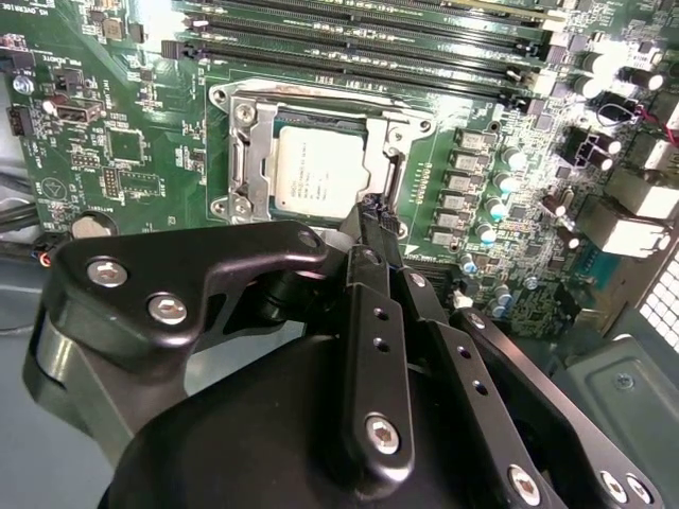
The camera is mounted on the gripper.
Guess how far the point at (309, 321) is from the lens.
=> 11.4 cm from the camera.
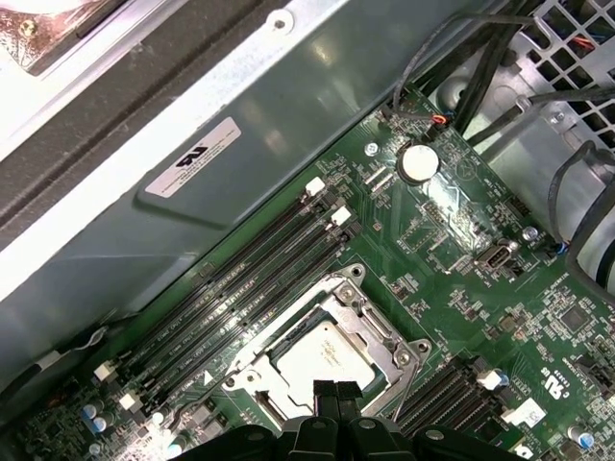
Guess how far the point at (253, 25) is from the lens.
=> 6.8 cm from the camera.
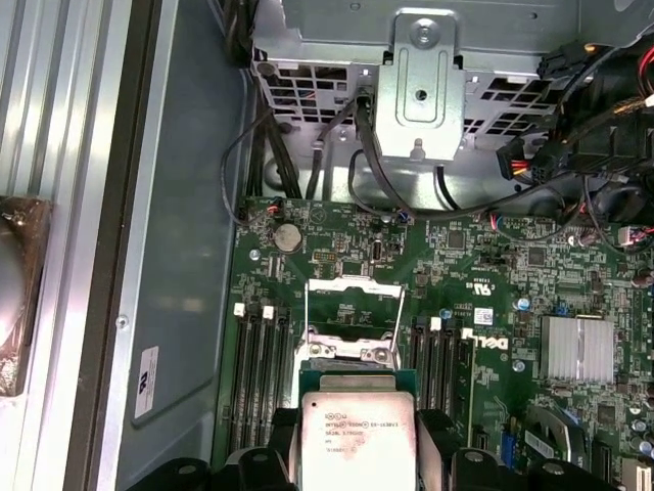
Guess how far the point at (605, 217) is from the lens.
=> 28.7 cm from the camera.
